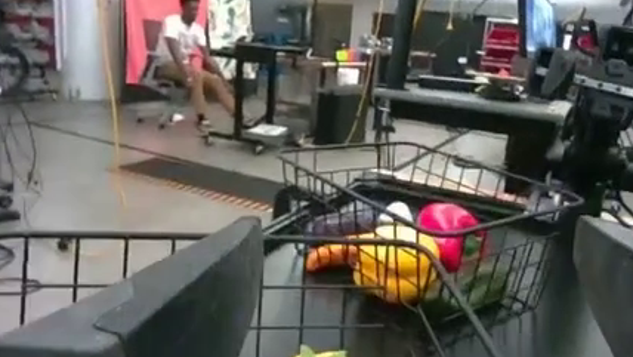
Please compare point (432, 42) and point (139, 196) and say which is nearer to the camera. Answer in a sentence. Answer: It's point (139, 196).
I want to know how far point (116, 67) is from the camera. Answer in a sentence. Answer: I'd say 19.1ft.
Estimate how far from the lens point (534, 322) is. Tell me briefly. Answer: Estimated at 1.5ft.
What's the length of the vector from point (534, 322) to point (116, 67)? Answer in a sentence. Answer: My estimate is 20.0ft.
